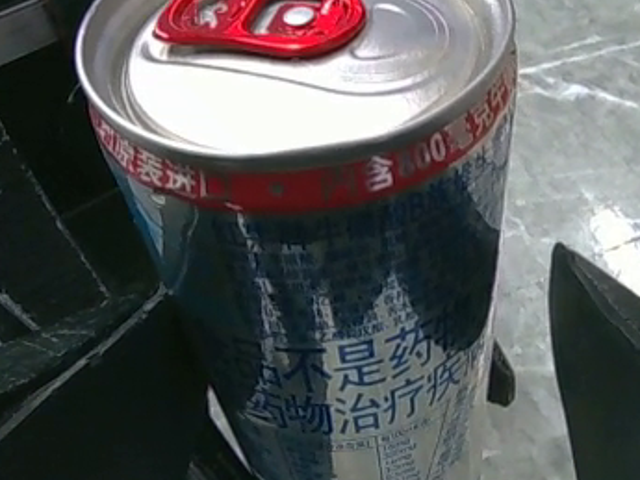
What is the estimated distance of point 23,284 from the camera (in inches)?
5.56

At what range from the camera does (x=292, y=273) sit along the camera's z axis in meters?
0.08

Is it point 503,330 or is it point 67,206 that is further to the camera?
point 503,330

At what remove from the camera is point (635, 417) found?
8.7 centimetres

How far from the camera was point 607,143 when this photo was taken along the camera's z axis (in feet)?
1.31

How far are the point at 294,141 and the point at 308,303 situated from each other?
0.02m

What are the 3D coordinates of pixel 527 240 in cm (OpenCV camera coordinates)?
(11.4, 0.0, 39.2)

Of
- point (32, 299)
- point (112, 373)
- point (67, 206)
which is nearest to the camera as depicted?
point (112, 373)

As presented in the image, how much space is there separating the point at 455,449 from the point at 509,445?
0.23m

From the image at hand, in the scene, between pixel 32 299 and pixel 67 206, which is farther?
pixel 67 206

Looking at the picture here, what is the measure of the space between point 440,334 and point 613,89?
0.37m

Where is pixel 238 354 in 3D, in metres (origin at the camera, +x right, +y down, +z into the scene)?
(-0.011, 0.015, 0.101)

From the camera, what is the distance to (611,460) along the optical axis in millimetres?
99

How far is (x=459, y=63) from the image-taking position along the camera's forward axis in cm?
7.7

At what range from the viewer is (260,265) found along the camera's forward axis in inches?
3.28

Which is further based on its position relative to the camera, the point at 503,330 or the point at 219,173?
the point at 503,330

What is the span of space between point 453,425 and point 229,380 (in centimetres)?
3.7

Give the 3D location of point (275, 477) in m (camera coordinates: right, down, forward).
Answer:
(-0.007, 0.041, 0.131)

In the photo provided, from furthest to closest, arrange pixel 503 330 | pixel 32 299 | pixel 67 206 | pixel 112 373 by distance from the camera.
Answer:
pixel 503 330 > pixel 67 206 > pixel 32 299 > pixel 112 373

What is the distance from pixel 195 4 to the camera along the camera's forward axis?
89 millimetres

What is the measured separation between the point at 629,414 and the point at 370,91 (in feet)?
0.17

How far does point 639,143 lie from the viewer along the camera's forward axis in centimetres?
39.0

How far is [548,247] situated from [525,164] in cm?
6.0
